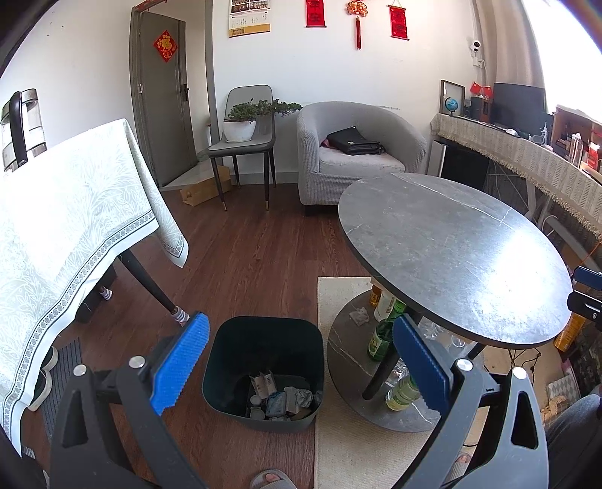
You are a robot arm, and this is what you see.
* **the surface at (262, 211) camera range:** 4.8 ft
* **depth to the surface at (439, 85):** 4.0 ft
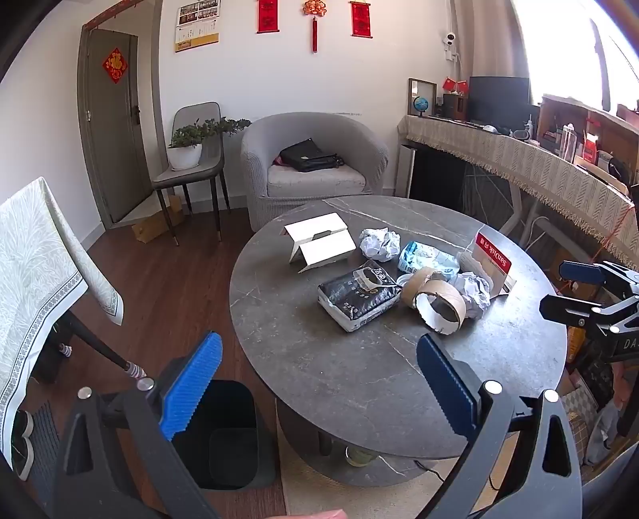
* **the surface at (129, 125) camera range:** 5.5 ft
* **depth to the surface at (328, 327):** 0.7 ft
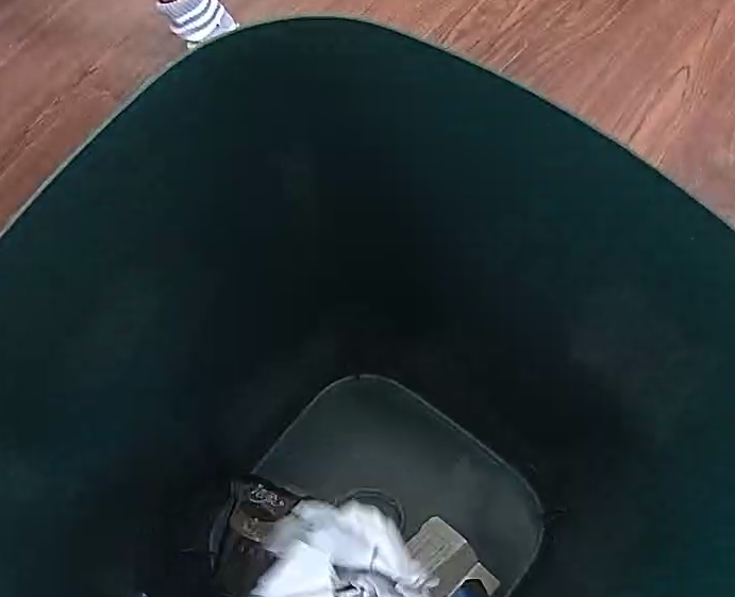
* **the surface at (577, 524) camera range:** 1.1 ft
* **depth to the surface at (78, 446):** 0.8 ft
